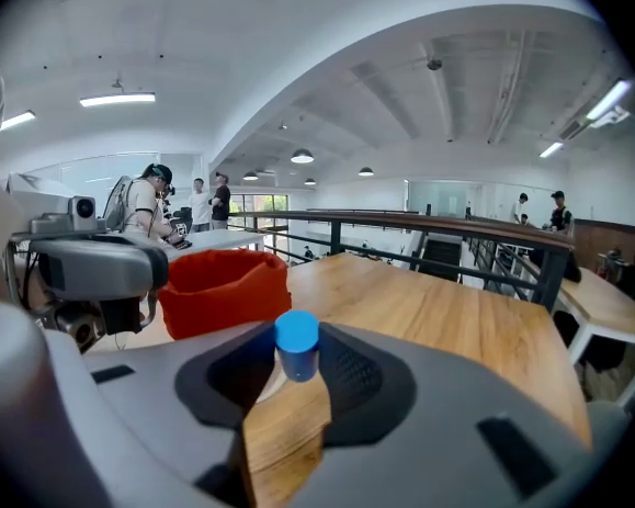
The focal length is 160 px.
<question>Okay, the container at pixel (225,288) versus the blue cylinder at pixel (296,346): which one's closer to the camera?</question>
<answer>blue cylinder</answer>
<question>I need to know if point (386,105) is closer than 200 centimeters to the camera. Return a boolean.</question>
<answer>false</answer>
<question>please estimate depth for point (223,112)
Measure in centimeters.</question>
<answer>205.5</answer>
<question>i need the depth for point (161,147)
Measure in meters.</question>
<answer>1.985</answer>
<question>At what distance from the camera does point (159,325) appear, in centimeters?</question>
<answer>30.3</answer>
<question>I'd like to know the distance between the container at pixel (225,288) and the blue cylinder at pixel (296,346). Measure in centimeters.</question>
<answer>9.2</answer>
